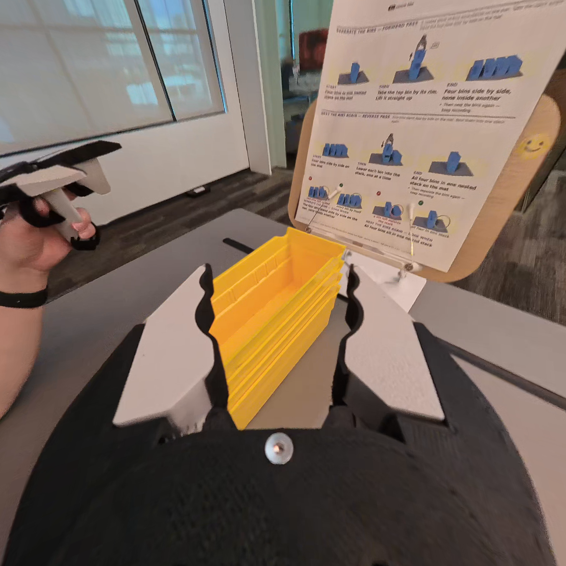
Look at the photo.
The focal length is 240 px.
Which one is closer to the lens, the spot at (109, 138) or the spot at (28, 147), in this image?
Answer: spot at (28, 147)
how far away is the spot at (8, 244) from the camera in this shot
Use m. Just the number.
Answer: 0.29
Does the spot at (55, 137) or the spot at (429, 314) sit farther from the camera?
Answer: spot at (55, 137)
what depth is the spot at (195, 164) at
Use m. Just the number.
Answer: 2.93
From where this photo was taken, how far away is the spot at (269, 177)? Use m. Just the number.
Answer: 3.31
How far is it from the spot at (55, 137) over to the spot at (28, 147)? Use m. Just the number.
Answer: 0.21
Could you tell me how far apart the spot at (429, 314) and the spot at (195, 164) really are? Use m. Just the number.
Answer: 3.20
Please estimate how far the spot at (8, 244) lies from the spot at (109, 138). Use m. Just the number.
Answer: 2.71
